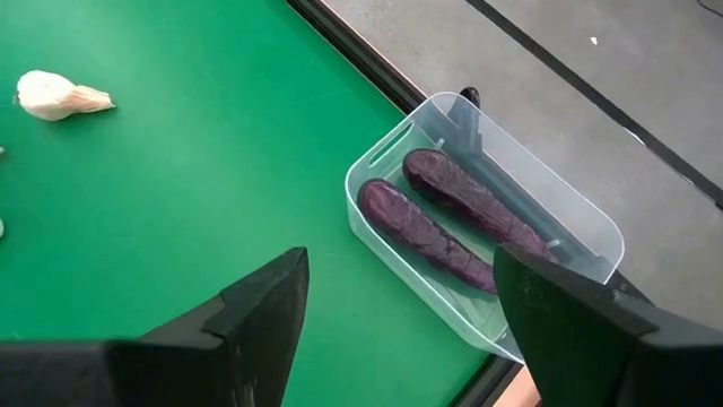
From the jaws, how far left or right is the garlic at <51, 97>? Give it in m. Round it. left: 0.29
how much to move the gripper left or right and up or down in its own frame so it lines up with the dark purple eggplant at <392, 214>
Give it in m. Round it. right: 0.02 and down: 0.06
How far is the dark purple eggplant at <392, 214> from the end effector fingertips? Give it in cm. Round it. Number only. 20
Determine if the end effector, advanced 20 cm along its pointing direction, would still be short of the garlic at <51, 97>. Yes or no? yes
